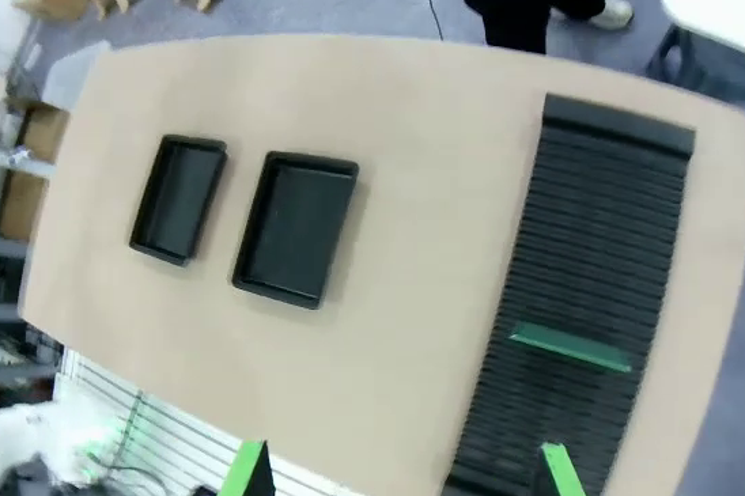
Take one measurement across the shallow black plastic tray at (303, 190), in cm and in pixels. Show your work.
Physical span ≈ 19.1 cm
Edge pixels: (273, 298), (314, 156)
Span in pixels = √((314 - 273)² + (298 - 156)²) = 148 px
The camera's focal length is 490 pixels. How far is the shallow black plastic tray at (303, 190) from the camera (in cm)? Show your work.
Distance = focal length × physical span / span in pixels = 490 × 19.1 / 148 = 63.2 cm
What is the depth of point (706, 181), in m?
0.48
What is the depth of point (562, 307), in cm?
51.1
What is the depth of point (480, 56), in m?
0.56
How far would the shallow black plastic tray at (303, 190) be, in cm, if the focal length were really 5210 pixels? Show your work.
Distance = focal length × physical span / span in pixels = 5210 × 19.1 / 148 = 672.4 cm
